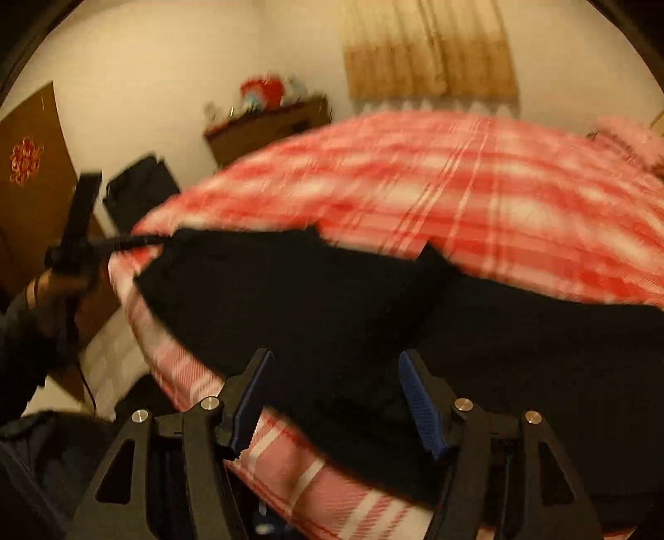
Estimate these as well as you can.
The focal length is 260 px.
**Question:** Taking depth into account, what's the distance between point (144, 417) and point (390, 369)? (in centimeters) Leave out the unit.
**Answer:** 12.7

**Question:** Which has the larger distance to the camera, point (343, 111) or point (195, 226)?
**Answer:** point (343, 111)

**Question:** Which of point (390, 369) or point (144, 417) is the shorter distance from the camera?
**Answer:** point (144, 417)

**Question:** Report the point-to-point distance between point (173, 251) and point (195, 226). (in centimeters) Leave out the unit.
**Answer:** 9.8

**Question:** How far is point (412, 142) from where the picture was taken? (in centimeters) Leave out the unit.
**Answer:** 53.6

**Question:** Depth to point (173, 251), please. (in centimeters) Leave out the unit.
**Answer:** 31.4

